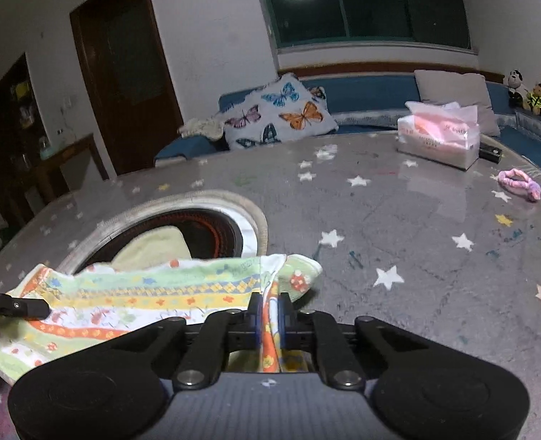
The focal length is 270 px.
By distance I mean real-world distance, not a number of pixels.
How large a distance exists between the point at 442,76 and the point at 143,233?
6.258 feet

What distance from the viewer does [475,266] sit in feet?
0.552

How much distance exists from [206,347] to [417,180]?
1.048ft

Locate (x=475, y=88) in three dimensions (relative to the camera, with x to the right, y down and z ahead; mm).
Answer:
(1393, -919, 1253)

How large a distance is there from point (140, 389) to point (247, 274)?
0.136 metres

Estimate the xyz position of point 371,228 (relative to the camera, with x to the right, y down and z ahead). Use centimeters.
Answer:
(9.5, 0.7, 23.9)

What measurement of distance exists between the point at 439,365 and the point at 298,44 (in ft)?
8.531

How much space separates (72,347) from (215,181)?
31.6cm

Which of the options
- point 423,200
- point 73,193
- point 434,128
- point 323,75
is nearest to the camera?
point 423,200

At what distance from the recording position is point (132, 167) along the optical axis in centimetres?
230.8

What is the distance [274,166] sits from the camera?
0.416 meters

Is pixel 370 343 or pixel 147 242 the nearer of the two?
pixel 370 343

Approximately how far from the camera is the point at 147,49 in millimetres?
1761

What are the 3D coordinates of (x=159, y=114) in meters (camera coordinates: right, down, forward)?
(-0.952, -0.921, 2.044)

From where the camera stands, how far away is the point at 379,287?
0.587 feet

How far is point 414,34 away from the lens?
1830mm

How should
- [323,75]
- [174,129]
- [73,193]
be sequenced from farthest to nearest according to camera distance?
[174,129] → [323,75] → [73,193]

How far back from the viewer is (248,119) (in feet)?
4.736

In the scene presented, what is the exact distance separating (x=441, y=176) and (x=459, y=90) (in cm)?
164.0

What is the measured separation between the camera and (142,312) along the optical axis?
0.169 m

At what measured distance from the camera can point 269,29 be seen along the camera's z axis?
165.1 centimetres

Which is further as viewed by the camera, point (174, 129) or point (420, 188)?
point (174, 129)

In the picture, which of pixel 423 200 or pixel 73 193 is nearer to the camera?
pixel 423 200
